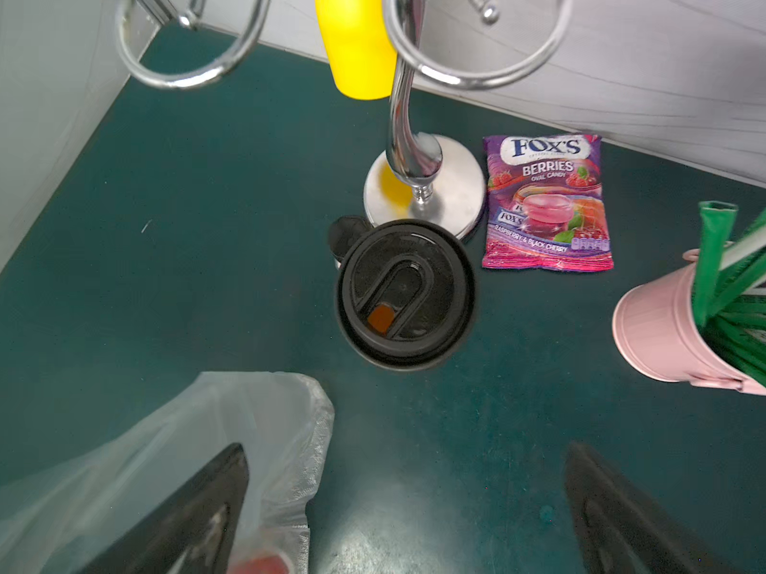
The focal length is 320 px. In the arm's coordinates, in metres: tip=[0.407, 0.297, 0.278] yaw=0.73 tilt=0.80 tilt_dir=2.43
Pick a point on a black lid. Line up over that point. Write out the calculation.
Black lid: pixel (405, 283)
Spot straight below the gripper: (431, 417)
Error right in the image: about -0.007 m
Error up in the image: about 0.078 m
Image right, in the arm's axes = (cos(yaw), sin(yaw)) = (cos(0.73), sin(0.73)) = (0.745, 0.667)
Image up, in the arm's axes = (-sin(yaw), cos(yaw)) = (-0.667, 0.745)
Move = error right * image right + error up * image up = -0.007 * (0.745, 0.667) + 0.078 * (-0.667, 0.745) = (-0.057, 0.053) m
Goal = tip + move = (0.407, 0.297) + (-0.057, 0.053) = (0.350, 0.350) m
Distance to move = sqrt((-0.057)^2 + 0.053^2) = 0.078 m
Lined up before the move (within 0.02 m)? 0.078 >= 0.02, so no
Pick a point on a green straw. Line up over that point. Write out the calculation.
Green straw: pixel (718, 214)
Spot straight below the gripper: (431, 417)
Error right in the image: about 0.166 m
Error up in the image: about 0.109 m
Image right, in the arm's axes = (cos(yaw), sin(yaw)) = (cos(0.73), sin(0.73)) = (0.745, 0.667)
Image up, in the arm's axes = (-sin(yaw), cos(yaw)) = (-0.667, 0.745)
Move = error right * image right + error up * image up = 0.166 * (0.745, 0.667) + 0.109 * (-0.667, 0.745) = (0.051, 0.192) m
Goal = tip + move = (0.407, 0.297) + (0.051, 0.192) = (0.458, 0.489) m
Distance to move = sqrt(0.051^2 + 0.192^2) = 0.199 m
Lined up before the move (within 0.02 m)? 0.199 >= 0.02, so no
